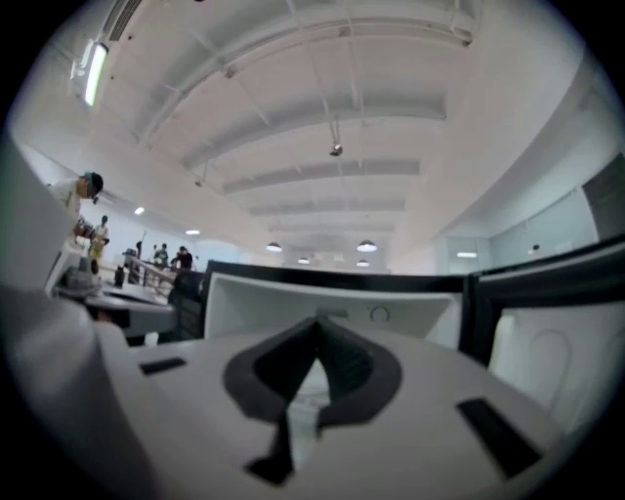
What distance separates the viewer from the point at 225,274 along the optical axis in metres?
0.207

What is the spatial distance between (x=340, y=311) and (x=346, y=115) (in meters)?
2.572

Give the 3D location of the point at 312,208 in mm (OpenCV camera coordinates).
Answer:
(-112, -1121, 4239)

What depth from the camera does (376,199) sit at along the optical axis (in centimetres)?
373.5

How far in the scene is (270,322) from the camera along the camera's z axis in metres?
0.367

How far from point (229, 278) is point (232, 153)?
342.6cm

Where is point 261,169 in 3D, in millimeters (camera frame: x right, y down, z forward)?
(-1262, -1786, 3067)

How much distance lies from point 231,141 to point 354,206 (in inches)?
133.12

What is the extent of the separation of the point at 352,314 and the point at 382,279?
0.727ft

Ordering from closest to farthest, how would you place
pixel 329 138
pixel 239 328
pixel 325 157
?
pixel 239 328, pixel 329 138, pixel 325 157

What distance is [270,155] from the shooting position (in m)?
2.697

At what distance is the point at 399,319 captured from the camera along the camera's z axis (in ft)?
0.916

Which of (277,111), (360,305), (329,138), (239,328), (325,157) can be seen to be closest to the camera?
(239,328)

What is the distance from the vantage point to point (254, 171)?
10.137 feet

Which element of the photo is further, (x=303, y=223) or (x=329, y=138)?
(x=303, y=223)

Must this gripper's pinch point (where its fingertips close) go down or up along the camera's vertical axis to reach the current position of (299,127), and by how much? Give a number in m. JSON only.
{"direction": "up", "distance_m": 1.958}

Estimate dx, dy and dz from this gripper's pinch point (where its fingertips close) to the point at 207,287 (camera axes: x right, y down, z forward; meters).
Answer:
(-0.181, 0.018, 0.111)

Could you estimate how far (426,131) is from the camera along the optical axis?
1738mm

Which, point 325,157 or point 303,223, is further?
point 303,223

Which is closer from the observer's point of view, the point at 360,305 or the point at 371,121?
the point at 360,305

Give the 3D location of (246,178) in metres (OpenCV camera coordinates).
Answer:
(-1.727, -1.708, 3.288)

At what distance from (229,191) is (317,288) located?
165.74 inches

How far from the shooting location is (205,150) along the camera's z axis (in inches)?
90.26

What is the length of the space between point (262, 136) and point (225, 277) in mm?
2859

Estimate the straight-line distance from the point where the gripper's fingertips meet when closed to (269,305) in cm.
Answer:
30.8

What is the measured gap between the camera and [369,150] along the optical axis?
8.079 feet

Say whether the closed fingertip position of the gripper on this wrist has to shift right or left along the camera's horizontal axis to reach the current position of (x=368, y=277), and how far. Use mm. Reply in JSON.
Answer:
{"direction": "right", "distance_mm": 65}
